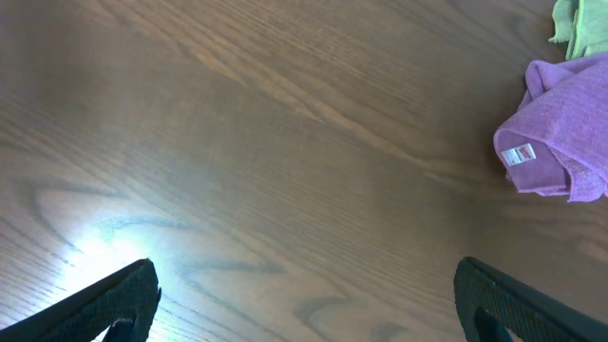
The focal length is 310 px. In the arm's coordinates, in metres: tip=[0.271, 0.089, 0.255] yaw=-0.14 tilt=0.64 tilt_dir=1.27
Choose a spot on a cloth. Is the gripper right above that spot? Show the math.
Cloth: at (558, 123)
Going straight down, the gripper lands at: (273, 245)
Offset right in the picture ≈ 0.323 m
Offset up in the picture ≈ 0.140 m
Picture right, in the arm's axes = (cos(yaw), sin(yaw)) = (cos(-0.14), sin(-0.14)) = (0.990, -0.140)
Picture up, in the arm's axes = (-sin(yaw), cos(yaw)) = (0.140, 0.990)
Move = offset right · picture right + offset up · picture up = 0.323 · (0.990, -0.140) + 0.140 · (0.140, 0.990) = (0.339, 0.093) m
Target = tip + move = (0.271, 0.089) + (0.339, 0.093) = (0.610, 0.182) m
Distance to move = √(0.339² + 0.093²) = 0.352 m
Lined up (within 0.02 m)? 0.352 ≥ 0.02, so no
